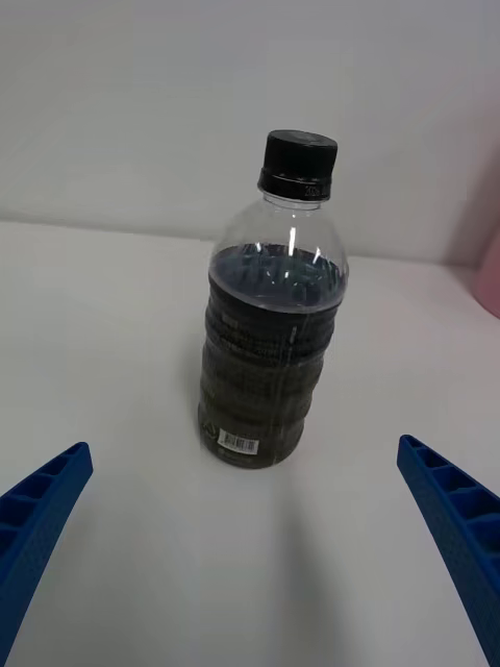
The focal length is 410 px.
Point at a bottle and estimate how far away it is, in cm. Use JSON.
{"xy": [273, 313], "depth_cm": 18.0}
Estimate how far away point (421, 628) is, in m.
0.180
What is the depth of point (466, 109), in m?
0.429
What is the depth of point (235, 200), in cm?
47.8
